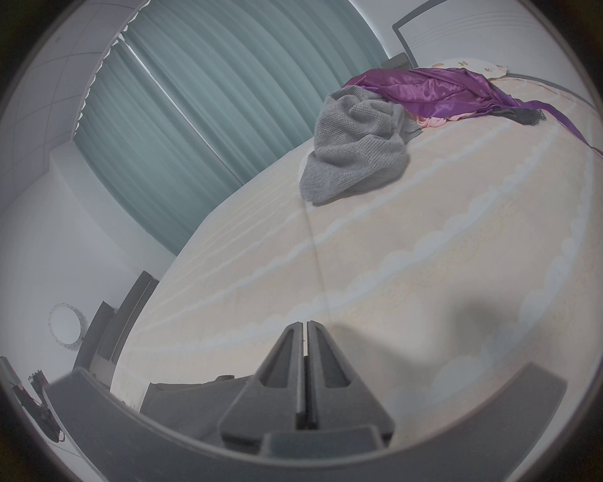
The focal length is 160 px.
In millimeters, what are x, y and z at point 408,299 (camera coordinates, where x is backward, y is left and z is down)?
(-85, -65, 35)

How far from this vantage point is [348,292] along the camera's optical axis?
0.373 feet

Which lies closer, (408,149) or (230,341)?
(230,341)

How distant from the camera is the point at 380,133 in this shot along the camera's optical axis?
0.543 ft

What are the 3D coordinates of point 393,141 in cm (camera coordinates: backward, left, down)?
(-15.2, -10.5, -11.4)

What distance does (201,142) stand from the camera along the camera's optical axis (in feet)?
3.88

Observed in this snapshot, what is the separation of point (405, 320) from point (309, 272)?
0.297 ft

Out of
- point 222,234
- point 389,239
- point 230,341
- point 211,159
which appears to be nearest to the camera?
point 389,239

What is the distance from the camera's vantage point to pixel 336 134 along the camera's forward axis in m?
0.19

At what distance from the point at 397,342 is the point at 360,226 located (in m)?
0.11

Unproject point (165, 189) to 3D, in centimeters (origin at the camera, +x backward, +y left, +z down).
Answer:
(-142.2, 150.4, -57.3)

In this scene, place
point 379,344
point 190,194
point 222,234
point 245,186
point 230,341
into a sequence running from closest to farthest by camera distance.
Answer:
point 379,344 < point 230,341 < point 222,234 < point 245,186 < point 190,194

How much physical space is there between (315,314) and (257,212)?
0.32 meters

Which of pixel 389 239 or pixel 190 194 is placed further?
pixel 190 194

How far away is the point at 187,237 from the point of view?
1828 millimetres

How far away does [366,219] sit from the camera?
0.500 feet

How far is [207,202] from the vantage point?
61.37 inches

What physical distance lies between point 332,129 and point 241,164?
1402mm

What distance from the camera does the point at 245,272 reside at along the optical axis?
0.724 ft

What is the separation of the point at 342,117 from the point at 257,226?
0.24 metres

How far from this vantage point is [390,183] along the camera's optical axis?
0.550 feet

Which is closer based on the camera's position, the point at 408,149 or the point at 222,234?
the point at 408,149

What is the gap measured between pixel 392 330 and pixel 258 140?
1.52 meters
